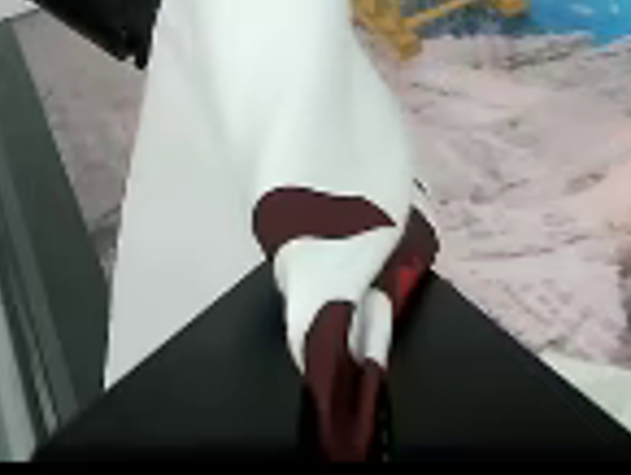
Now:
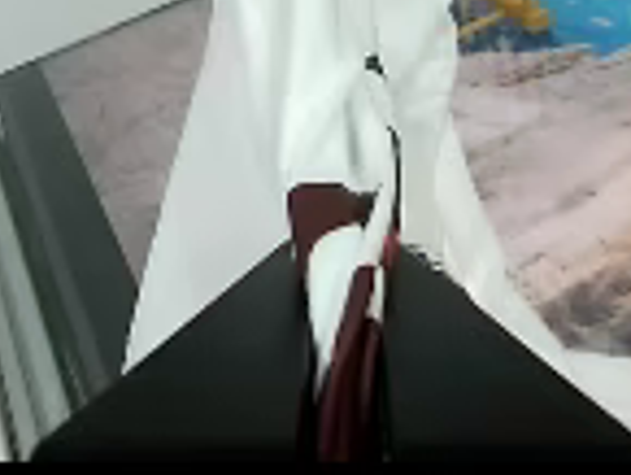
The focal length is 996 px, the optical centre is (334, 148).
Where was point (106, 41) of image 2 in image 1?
hidden
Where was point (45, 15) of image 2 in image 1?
out of view
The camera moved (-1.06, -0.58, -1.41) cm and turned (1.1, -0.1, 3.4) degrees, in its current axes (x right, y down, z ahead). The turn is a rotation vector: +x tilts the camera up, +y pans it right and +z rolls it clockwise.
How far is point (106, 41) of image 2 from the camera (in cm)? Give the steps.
In image 1: hidden, so can't triangulate
Estimated depth ≈ 105.4 cm
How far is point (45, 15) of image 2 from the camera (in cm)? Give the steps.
In image 1: out of view, so can't triangulate
Estimated depth ≈ 105.5 cm
